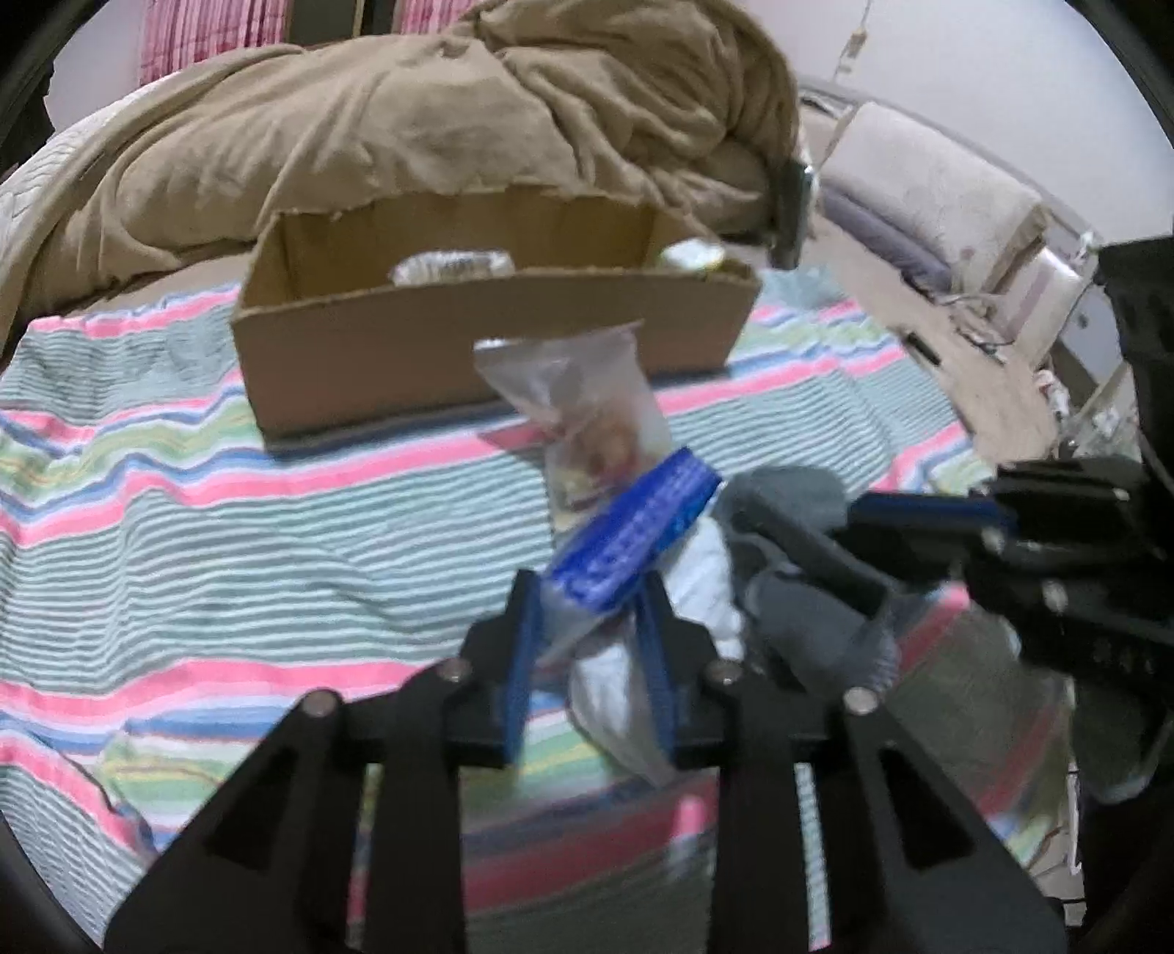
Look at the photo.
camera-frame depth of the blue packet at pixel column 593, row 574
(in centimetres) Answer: It's 11 cm away.
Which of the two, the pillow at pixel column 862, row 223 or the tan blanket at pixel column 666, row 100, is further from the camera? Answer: The farther one is the pillow.
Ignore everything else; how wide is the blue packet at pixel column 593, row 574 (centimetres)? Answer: Somewhere near 2 cm.
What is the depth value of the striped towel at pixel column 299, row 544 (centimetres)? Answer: Roughly 14 cm.
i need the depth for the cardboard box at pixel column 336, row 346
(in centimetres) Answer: Looks like 15 cm.
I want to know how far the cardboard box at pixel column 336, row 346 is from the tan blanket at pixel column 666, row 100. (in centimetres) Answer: The distance is about 49 cm.
